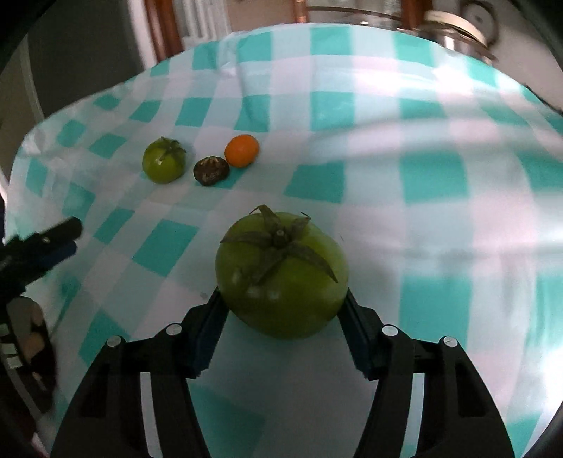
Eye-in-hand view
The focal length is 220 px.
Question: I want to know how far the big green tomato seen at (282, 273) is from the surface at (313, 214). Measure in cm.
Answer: 9.7 cm

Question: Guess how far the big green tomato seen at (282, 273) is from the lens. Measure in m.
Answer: 0.079 m

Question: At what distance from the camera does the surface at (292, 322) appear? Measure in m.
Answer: 0.081 m

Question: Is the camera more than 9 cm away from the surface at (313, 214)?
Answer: yep

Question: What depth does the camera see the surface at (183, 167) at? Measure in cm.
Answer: 23.7 cm

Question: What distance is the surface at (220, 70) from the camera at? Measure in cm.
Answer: 26.5 cm

